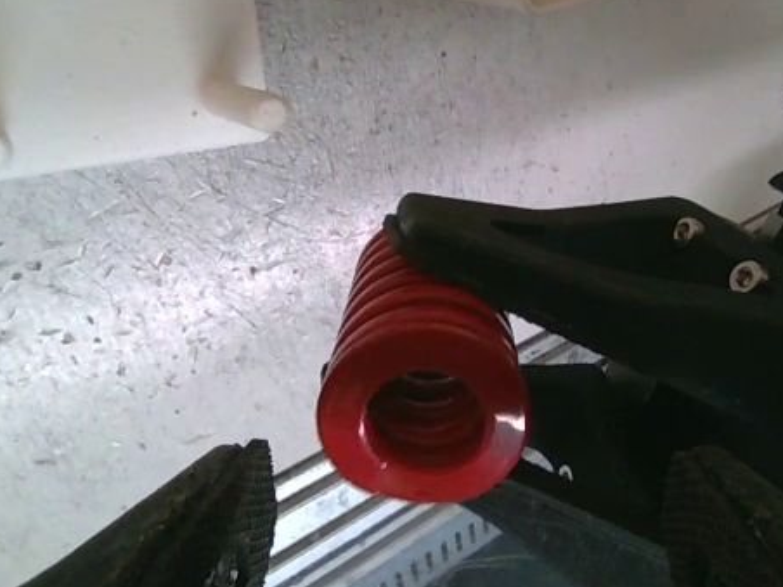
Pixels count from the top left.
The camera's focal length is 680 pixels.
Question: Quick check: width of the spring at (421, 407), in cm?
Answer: Roughly 3 centimetres.

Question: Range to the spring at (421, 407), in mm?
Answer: Roughly 102 millimetres.

